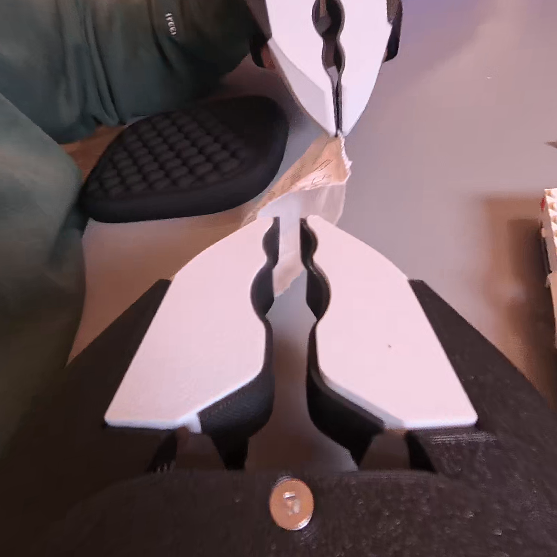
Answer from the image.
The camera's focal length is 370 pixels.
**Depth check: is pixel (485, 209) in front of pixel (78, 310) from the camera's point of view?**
Yes

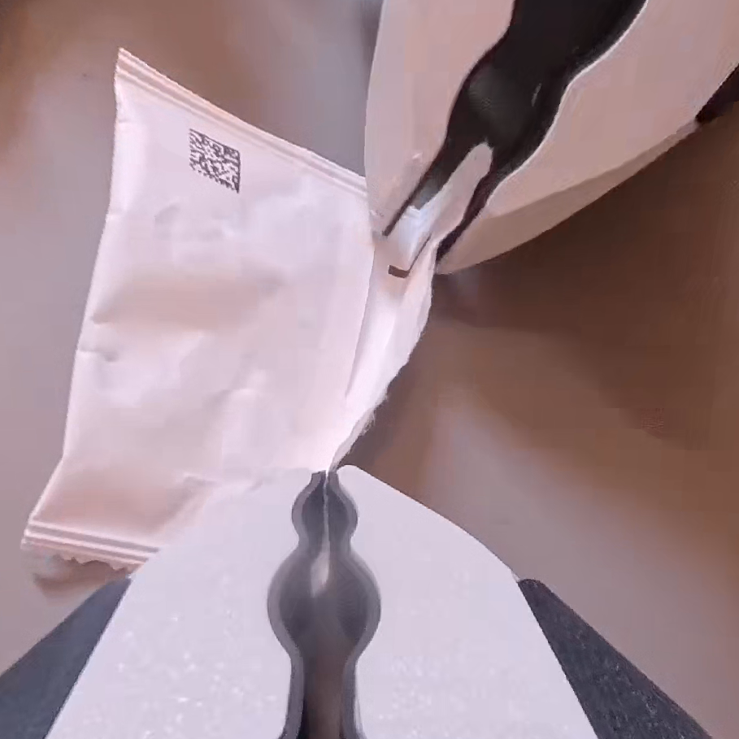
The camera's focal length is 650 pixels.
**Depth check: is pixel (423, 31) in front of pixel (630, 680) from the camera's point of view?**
No

